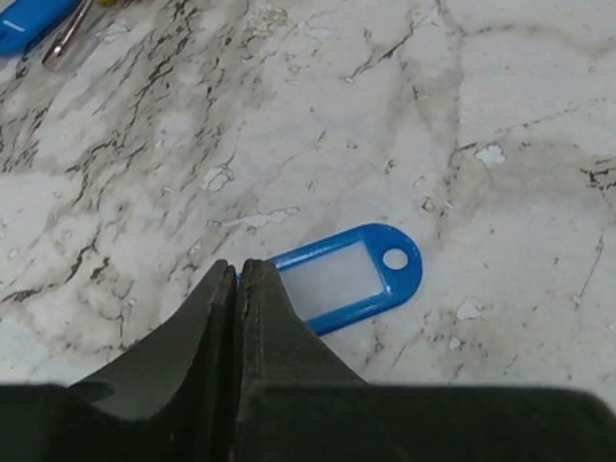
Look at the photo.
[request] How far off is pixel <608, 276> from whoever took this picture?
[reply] 6 in
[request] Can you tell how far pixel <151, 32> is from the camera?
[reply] 8 in
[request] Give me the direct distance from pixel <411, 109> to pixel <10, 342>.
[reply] 5 in
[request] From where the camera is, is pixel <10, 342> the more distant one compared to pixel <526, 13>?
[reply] No
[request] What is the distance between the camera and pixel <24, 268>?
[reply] 6 in
